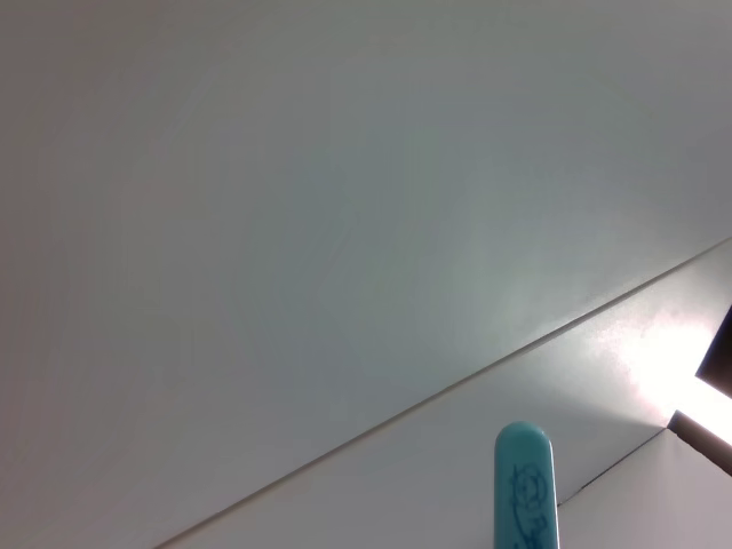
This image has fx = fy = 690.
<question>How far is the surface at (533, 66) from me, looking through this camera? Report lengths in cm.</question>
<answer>42.0 cm</answer>
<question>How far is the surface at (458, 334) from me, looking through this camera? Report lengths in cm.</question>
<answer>53.2 cm</answer>
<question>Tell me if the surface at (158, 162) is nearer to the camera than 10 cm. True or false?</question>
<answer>false</answer>
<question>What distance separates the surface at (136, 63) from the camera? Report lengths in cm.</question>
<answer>27.7 cm</answer>
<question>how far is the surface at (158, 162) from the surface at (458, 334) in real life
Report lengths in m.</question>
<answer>0.296 m</answer>
